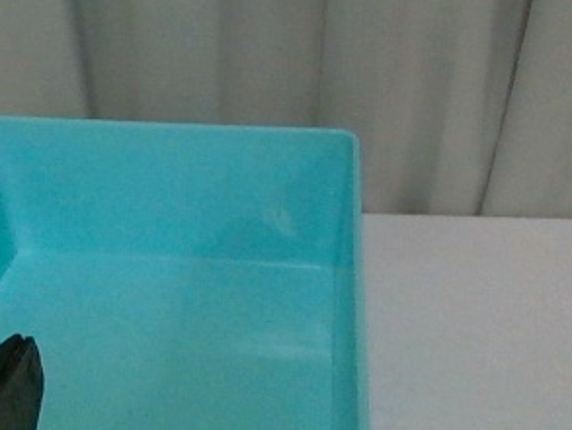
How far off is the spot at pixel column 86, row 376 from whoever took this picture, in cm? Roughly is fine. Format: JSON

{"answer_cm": 44}

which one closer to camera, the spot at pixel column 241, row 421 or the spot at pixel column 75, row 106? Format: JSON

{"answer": "spot at pixel column 241, row 421"}

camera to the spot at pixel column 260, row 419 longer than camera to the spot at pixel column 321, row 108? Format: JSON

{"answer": false}

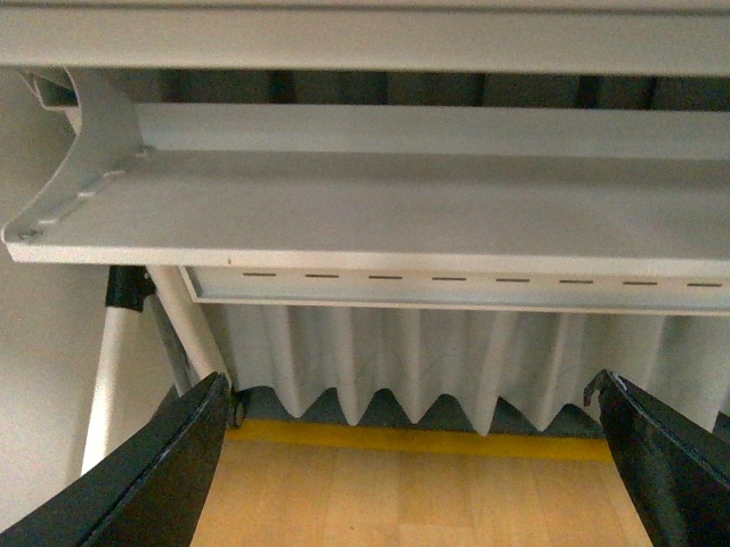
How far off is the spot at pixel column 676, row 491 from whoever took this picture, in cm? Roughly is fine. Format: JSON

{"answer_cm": 8}

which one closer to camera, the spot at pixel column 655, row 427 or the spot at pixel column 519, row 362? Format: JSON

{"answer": "spot at pixel column 655, row 427"}

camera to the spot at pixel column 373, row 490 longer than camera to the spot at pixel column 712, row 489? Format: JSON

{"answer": true}

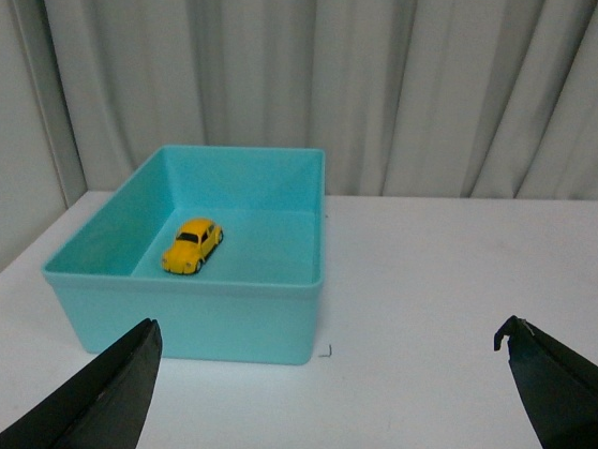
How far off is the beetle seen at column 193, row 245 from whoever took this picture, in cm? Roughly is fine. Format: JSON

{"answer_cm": 51}

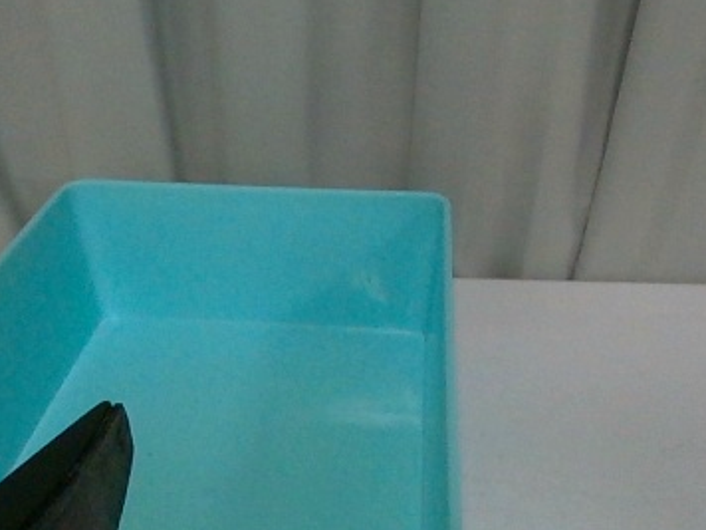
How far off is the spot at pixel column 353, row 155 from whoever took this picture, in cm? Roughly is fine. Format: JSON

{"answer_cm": 54}

